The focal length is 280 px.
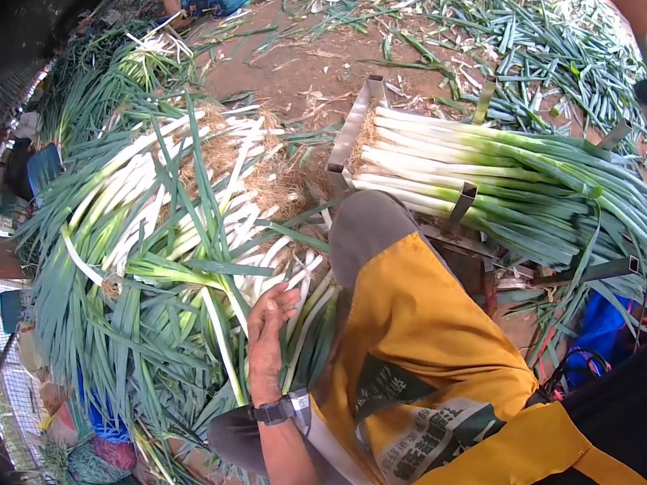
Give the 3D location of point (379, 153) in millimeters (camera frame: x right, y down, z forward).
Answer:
(135, -221, 646)

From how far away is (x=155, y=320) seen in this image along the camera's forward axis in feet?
2.30

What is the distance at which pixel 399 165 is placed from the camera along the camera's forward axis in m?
0.62

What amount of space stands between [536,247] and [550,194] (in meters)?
0.13

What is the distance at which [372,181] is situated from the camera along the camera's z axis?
63.3 centimetres

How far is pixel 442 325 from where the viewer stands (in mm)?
341

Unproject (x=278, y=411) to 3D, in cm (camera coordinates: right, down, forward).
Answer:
(-7.6, 25.3, 35.6)

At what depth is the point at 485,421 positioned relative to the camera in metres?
0.26

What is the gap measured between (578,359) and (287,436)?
85.3cm

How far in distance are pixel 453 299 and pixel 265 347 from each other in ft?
0.91

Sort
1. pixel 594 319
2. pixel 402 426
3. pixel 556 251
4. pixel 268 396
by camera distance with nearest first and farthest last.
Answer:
pixel 402 426, pixel 268 396, pixel 556 251, pixel 594 319

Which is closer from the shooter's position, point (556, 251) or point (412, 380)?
point (412, 380)

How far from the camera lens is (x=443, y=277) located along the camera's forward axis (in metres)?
0.35

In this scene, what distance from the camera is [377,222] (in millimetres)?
365

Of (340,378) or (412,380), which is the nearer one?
(412,380)

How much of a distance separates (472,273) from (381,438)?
54.6 cm

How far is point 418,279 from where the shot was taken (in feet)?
1.14

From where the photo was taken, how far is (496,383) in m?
0.29

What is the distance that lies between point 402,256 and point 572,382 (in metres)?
0.79

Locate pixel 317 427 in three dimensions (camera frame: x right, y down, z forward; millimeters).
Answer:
(-21, 328, 411)

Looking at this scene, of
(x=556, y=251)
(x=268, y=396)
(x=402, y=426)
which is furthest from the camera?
(x=556, y=251)

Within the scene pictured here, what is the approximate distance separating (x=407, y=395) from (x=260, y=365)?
23.1 centimetres
